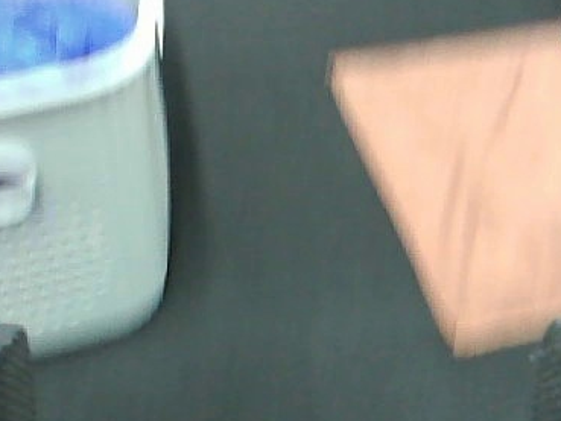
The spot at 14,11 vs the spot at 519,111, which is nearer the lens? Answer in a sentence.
The spot at 14,11 is closest.
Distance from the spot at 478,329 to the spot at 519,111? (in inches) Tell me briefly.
About 10.2 inches apart.
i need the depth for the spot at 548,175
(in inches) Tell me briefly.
Somewhere near 24.1 inches.
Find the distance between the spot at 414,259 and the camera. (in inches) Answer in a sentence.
Its depth is about 21.4 inches.
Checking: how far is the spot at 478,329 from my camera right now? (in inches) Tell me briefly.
Somewhere near 19.6 inches.
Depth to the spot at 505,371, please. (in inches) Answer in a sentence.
Its depth is about 18.7 inches.
